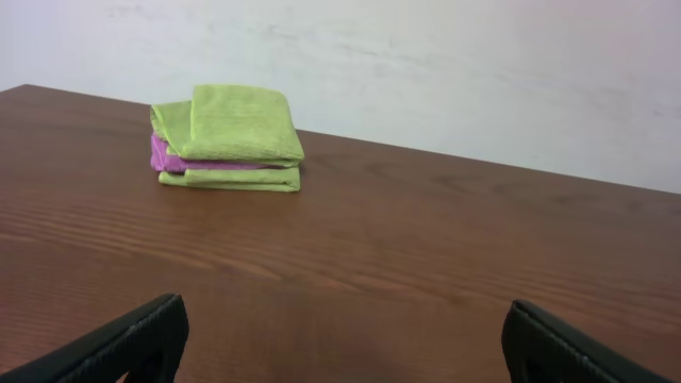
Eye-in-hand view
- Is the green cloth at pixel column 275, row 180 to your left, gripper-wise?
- yes
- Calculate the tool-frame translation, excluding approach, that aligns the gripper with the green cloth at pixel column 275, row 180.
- To line the gripper up with the green cloth at pixel column 275, row 180 in its own frame, it should move 9 cm left and 10 cm down.
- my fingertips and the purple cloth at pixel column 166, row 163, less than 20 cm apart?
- no
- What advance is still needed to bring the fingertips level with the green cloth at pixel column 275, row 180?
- Measured along the approach axis, the fingertips are short of the green cloth at pixel column 275, row 180 by 32 cm.
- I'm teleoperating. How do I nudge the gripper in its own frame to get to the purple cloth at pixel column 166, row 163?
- Using the gripper's own axes, the move from the fingertips to the purple cloth at pixel column 166, row 163 is 20 cm left, 7 cm down and 29 cm forward.
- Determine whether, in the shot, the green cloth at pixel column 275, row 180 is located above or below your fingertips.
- The green cloth at pixel column 275, row 180 appears above the fingertips in the shot.
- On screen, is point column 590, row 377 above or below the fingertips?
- Point column 590, row 377 appears below the fingertips in the photo.
